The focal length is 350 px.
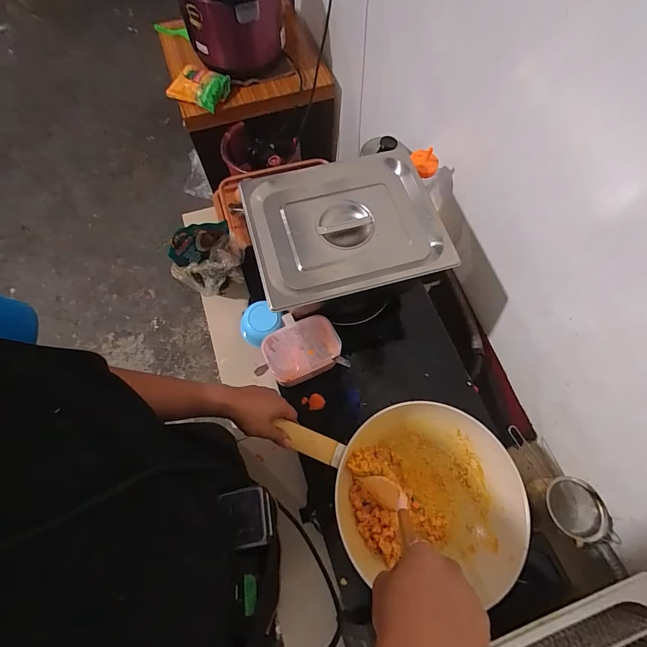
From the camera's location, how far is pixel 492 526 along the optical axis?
56.0cm

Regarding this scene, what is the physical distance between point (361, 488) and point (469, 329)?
447mm

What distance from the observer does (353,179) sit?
0.645 metres

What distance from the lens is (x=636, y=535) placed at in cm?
58.0

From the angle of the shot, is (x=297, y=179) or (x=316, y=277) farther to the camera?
(x=297, y=179)

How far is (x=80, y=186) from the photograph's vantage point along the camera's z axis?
167.7 centimetres

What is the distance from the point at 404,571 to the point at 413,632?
4.5 cm

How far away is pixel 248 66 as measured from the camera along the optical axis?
3.684 ft

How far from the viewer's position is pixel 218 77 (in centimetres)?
108.1

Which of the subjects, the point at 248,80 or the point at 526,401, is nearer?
the point at 526,401

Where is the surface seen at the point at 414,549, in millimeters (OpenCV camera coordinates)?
(83, 204, 318)

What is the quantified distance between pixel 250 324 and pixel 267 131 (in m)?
0.751

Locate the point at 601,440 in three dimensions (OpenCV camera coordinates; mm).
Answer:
(466, 197, 588)

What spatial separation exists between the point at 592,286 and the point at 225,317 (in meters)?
0.711

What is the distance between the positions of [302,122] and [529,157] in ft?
2.447

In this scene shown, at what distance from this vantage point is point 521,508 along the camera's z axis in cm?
54.1

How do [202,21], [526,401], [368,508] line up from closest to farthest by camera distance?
[368,508] < [526,401] < [202,21]

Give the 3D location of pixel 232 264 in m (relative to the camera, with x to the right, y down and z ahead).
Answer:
(-0.191, -0.123, 0.734)

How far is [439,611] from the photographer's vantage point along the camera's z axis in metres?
0.267

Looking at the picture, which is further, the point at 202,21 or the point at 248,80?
the point at 248,80

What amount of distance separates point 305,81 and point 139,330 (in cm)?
112.9

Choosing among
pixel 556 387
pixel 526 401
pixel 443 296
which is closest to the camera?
pixel 556 387

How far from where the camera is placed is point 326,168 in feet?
2.117
